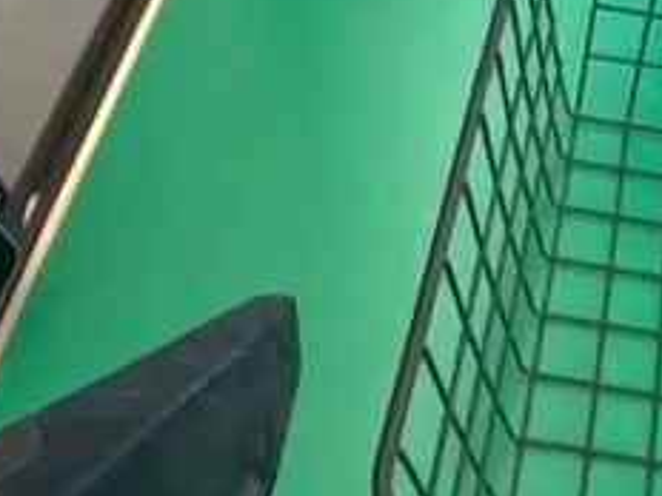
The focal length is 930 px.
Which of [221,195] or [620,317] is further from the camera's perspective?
[221,195]

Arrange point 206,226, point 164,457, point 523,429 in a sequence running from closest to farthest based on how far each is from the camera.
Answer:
point 164,457, point 523,429, point 206,226

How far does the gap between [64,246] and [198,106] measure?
93 mm

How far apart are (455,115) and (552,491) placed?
0.639ft

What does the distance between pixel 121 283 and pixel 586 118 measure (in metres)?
0.228

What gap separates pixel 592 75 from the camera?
0.466 metres

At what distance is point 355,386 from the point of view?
1.272 feet

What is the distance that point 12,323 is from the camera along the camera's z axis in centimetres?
42.4

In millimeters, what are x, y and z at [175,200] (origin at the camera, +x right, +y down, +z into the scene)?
(-68, -22, 452)

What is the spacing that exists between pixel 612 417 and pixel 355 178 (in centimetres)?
16.5

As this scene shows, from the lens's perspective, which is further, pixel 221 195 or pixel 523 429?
pixel 221 195

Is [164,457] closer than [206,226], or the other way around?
[164,457]

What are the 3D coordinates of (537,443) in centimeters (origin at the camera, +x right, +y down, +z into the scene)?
(8.1, 7.7, 36.1)

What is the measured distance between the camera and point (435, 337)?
15.58 inches

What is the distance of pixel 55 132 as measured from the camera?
19.03 inches

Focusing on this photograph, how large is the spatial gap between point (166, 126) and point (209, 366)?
398mm

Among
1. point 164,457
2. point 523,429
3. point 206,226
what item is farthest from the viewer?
point 206,226

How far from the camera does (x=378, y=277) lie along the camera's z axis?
415mm

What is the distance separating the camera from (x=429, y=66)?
48.1 cm

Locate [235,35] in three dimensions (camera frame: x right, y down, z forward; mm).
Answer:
(-48, -112, 509)

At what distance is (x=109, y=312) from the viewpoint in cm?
42.2

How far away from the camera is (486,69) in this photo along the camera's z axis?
304mm

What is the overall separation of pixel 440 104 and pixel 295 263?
0.113 metres
